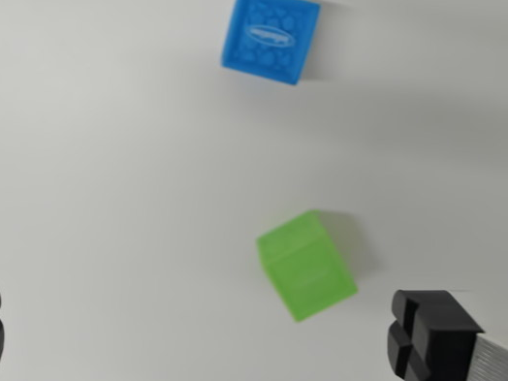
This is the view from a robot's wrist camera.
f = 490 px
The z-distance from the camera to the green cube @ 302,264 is 36 centimeters.
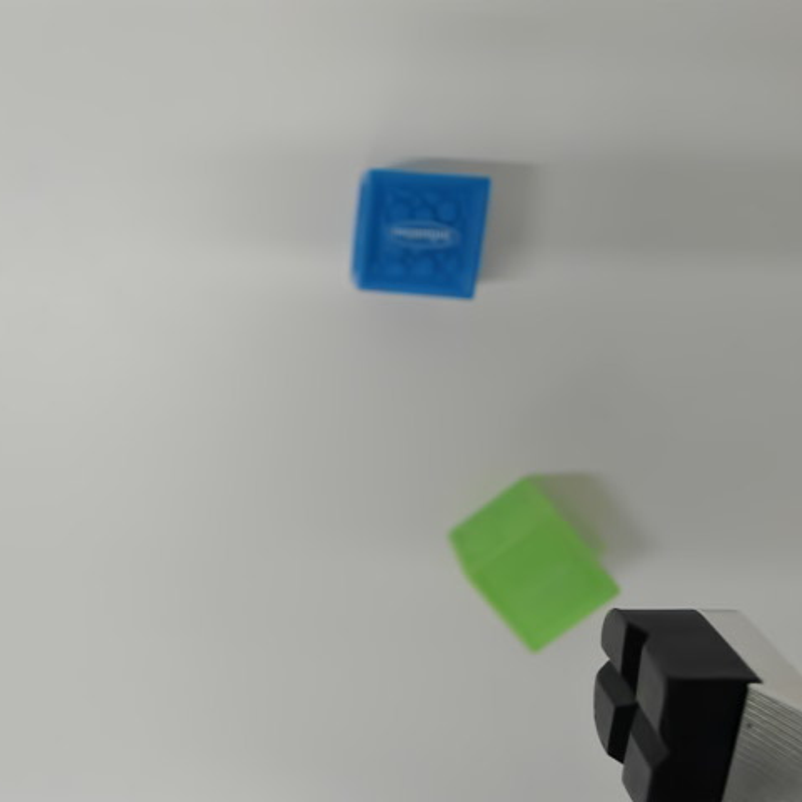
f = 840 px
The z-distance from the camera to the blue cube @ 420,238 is 38 centimeters.
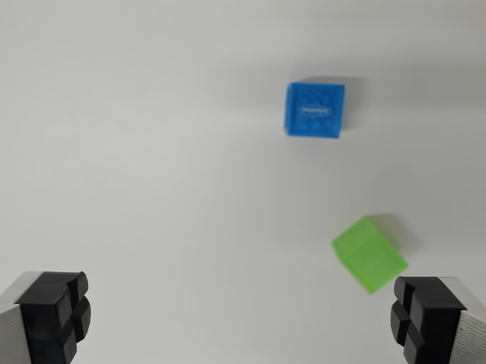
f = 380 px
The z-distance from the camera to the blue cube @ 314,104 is 39 centimeters.
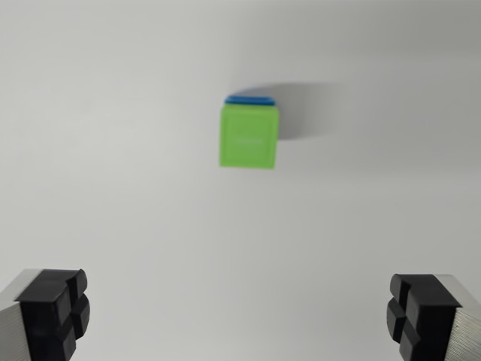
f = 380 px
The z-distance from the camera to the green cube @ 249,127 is 35 centimeters.
